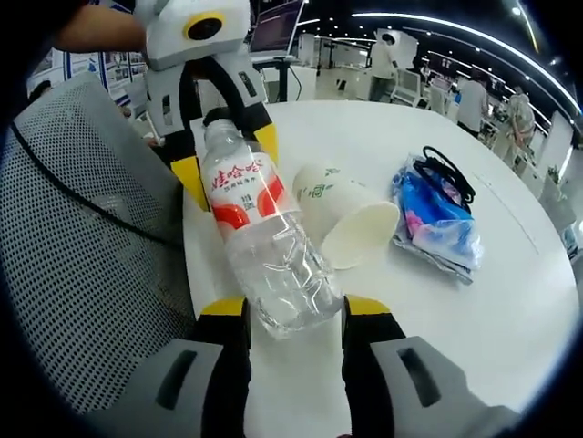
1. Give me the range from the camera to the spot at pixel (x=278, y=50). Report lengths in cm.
46.5 cm.
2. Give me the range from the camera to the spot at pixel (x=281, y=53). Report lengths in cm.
45.6 cm.
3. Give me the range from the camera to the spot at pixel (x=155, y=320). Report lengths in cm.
10.6 cm.
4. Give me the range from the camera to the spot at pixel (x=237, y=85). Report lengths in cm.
12.8 cm.
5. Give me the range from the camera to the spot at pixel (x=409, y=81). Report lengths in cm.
190.8 cm.
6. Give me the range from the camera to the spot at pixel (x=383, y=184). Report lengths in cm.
24.0 cm.
